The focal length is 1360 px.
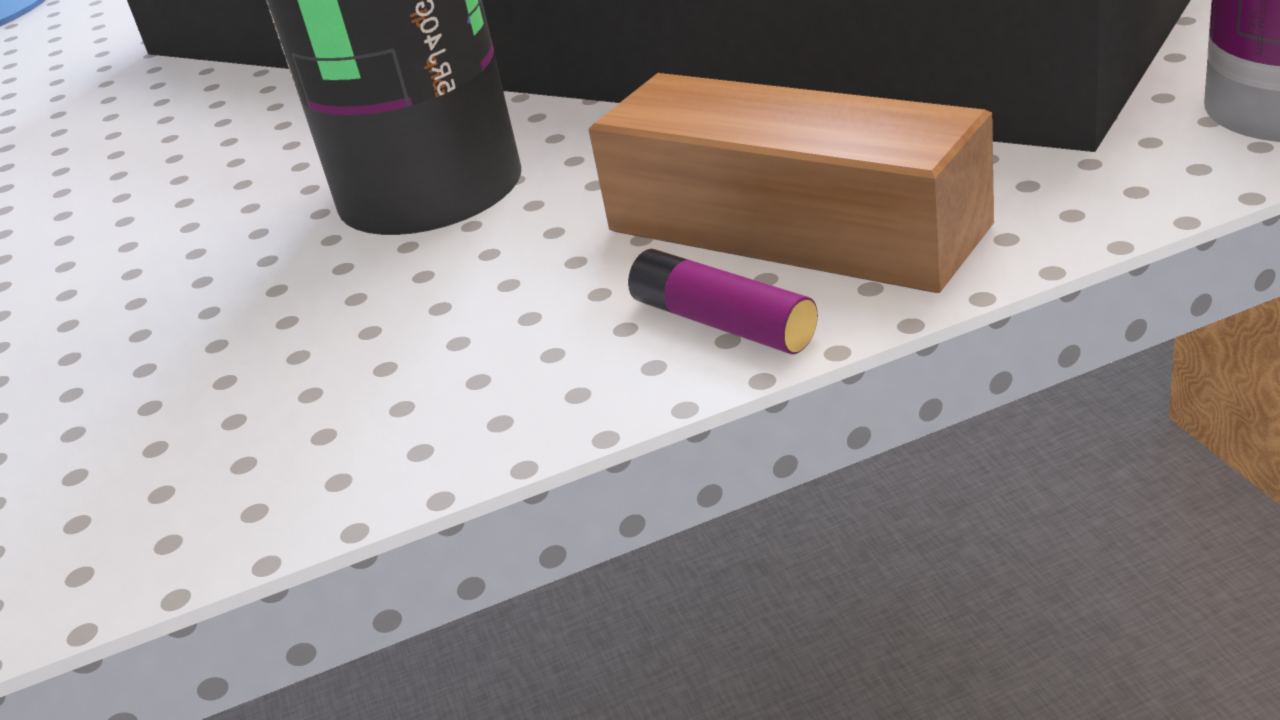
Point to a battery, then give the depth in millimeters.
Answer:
[724,300], 330 millimeters

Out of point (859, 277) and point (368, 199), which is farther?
point (368, 199)

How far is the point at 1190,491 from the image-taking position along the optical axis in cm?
137.1

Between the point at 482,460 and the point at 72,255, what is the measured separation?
0.651ft

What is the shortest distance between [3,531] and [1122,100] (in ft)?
1.06

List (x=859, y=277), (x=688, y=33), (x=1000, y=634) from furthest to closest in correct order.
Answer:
(x=1000, y=634) → (x=688, y=33) → (x=859, y=277)

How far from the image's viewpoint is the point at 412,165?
39.8cm

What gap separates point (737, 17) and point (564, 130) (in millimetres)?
71

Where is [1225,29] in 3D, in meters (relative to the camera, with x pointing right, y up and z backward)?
(0.158, 0.089, -0.368)

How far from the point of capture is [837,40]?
405 millimetres

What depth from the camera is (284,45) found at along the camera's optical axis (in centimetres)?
39.1

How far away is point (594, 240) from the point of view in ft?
1.28

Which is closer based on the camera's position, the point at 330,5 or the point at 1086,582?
the point at 330,5

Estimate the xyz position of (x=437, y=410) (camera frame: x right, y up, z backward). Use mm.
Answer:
(-49, -12, -333)

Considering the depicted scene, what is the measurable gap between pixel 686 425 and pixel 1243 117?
18.6 centimetres

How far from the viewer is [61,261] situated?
43.5 centimetres

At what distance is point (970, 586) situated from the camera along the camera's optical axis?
1.31 metres

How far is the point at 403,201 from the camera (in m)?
0.40
